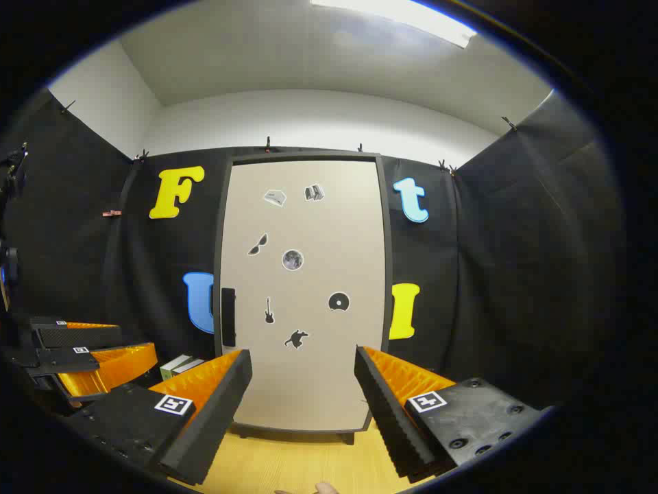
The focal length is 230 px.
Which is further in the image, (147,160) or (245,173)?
(147,160)

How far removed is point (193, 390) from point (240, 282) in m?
0.38

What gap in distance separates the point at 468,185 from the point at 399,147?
2.177ft

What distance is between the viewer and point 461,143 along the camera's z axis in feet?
5.00

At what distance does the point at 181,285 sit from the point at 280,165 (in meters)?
0.68

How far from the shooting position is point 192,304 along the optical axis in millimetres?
737

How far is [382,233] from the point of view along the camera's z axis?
0.46m

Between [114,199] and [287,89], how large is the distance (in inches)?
60.56

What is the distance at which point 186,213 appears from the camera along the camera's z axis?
0.80 meters

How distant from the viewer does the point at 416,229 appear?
1.15 meters

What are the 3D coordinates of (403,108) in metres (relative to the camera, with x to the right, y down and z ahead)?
(0.707, -1.375, 1.501)

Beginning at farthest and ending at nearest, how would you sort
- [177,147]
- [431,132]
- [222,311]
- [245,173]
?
[431,132], [177,147], [245,173], [222,311]

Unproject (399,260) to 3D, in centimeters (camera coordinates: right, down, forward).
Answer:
(37.5, 7.7, 111.5)

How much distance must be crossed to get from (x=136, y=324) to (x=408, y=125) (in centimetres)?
227.3

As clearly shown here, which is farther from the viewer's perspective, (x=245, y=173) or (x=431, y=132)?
(x=431, y=132)

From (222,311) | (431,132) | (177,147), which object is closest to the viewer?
(222,311)

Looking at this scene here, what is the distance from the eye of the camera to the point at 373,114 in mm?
1398

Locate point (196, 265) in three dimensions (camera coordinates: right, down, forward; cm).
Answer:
(-53.6, 8.3, 77.3)

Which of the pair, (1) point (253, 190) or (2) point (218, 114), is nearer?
(1) point (253, 190)

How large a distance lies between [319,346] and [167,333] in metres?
0.74

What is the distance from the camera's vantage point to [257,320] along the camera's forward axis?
41.2 cm

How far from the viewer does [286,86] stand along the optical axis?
4.394ft

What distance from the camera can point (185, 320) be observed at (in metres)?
0.72
